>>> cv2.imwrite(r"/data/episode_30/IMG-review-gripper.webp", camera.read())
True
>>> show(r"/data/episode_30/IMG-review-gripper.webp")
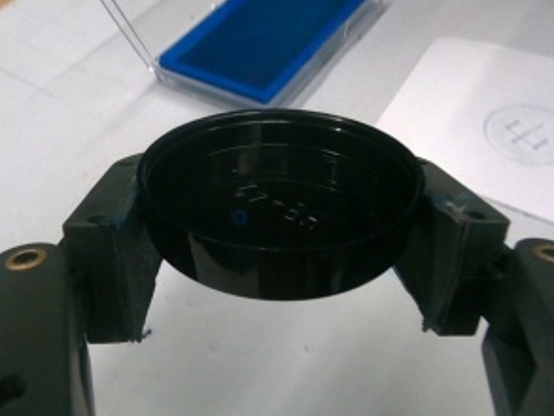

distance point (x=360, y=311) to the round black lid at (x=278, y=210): 3.3 in
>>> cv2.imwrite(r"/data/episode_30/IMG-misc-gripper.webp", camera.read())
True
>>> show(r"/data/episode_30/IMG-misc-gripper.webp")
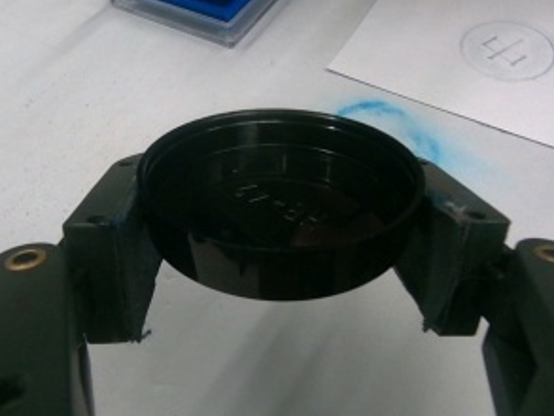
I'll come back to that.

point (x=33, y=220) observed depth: 6.3 in
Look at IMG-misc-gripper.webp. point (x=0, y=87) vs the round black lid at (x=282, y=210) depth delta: 4.0 in
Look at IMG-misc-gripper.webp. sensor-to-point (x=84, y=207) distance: 3.1 in
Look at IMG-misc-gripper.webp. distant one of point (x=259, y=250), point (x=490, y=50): Point (x=490, y=50)
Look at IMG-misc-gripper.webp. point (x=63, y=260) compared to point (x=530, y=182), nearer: Point (x=63, y=260)
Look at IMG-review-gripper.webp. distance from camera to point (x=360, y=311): 6.4 in
